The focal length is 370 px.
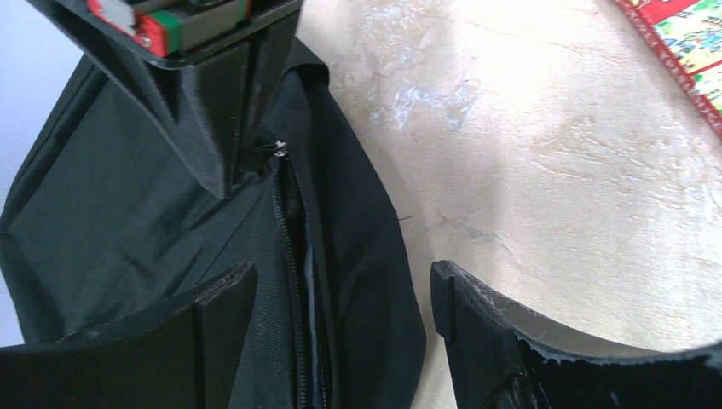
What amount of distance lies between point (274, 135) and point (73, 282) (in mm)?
259

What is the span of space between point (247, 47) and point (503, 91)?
6.57 inches

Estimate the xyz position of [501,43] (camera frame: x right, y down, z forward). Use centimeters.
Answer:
(8.8, -10.0, 22.6)

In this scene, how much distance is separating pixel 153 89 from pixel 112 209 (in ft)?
0.849

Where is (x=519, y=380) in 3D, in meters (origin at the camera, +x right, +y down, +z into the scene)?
(0.031, 0.035, 0.071)

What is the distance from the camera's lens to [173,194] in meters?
0.298

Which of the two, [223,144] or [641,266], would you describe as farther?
[641,266]

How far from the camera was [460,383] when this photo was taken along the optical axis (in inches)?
4.43

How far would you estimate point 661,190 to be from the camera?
173 millimetres

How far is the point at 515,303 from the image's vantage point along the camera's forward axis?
9.9 cm

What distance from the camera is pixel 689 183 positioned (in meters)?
0.169

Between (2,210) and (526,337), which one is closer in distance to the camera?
(526,337)

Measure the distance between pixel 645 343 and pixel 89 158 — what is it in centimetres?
44.8

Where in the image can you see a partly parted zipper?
(290, 256)

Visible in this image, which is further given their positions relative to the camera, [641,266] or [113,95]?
[113,95]

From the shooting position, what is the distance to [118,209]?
0.326 metres

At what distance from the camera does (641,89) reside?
0.185 metres

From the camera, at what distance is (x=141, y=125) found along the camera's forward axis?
330mm
